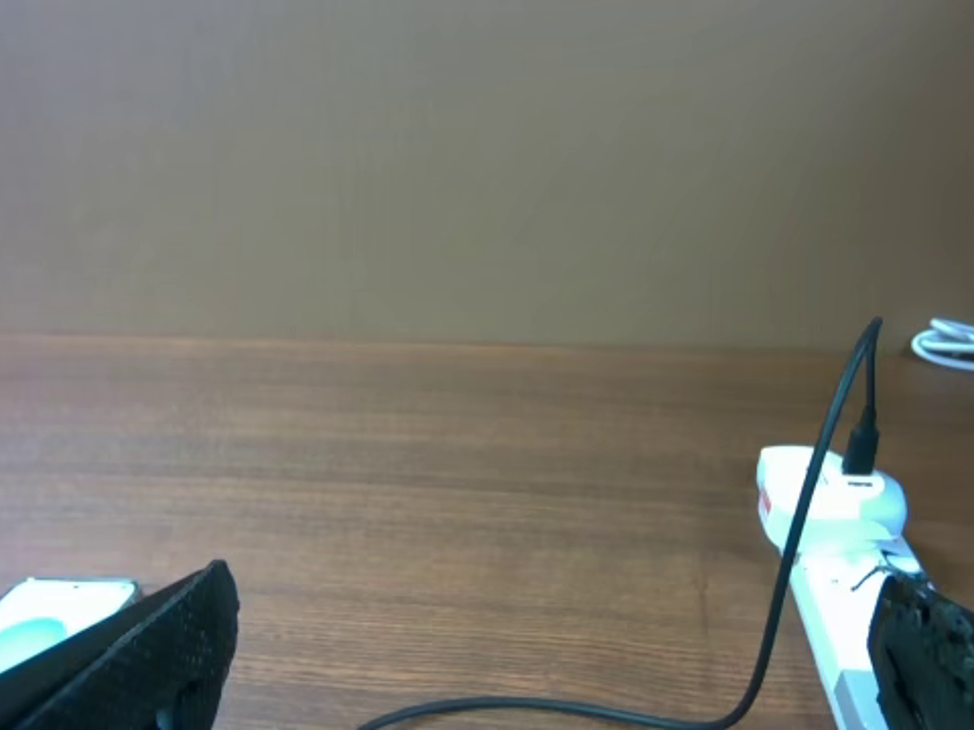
- How far must the arm move sideways so the gripper is aligned with the phone at (49, 607)?
[a] 0.255m to the right [b] 0.255m to the left
- b
- Determine the axial distance between the fingertips and the phone at (49, 607).
[a] 0.094m [b] 0.173m
- b
- Report the phone at (49, 607)'s offset above or below the gripper's aim line in the gripper's own frame.
[a] 0.176m down [b] 0.176m up
- a
